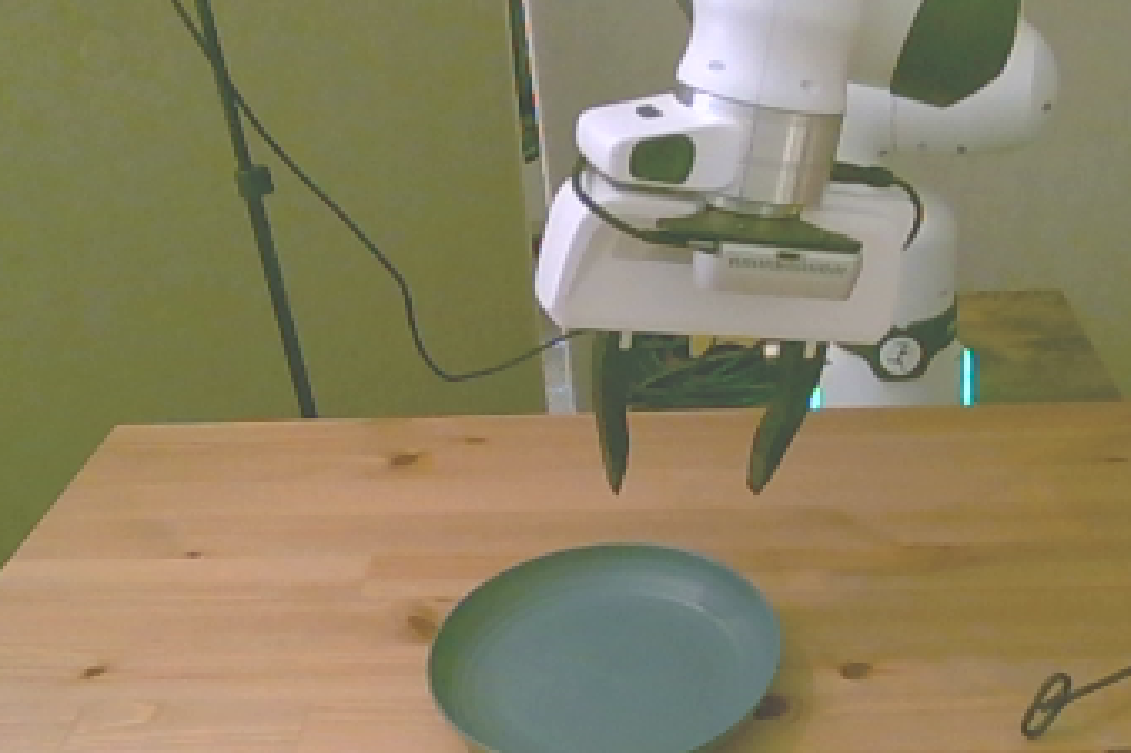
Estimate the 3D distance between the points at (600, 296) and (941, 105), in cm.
22.1
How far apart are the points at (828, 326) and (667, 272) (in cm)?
10.1
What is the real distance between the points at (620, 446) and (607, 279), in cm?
10.0
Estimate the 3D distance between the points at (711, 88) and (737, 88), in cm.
1.4
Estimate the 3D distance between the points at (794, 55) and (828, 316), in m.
0.149
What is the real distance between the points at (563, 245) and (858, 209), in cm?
16.1
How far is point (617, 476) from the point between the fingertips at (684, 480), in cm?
4.7
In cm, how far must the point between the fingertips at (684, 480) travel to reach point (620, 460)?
4.9
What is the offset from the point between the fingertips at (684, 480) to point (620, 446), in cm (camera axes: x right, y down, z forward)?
-3.4, -1.8, -3.7
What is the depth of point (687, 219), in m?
0.659
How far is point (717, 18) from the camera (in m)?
0.620
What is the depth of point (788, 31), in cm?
61.1
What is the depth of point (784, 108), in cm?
63.8
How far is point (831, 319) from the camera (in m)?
0.718
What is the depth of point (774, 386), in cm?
73.8
